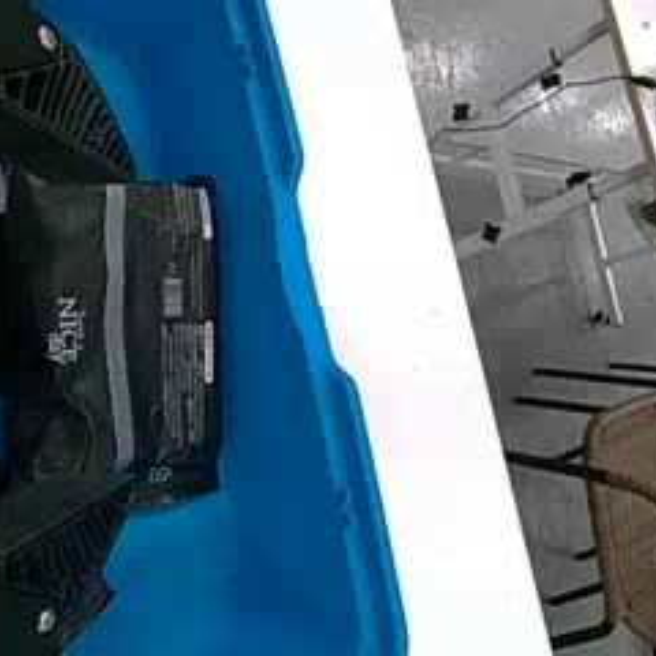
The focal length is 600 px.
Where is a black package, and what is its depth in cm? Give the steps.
Pixel: (107, 293)
Endpoints: (10, 341), (215, 334)
Apparent span = √((215 − 10)² + (341 − 334)²) = 205 px
Real span ≈ 7.2 cm
Depth = focal length × real span ÷ apparent span = 600 × 7.2 ÷ 205 = 21.1 cm
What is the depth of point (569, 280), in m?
2.052
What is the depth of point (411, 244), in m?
0.389
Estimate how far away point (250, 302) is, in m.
0.245
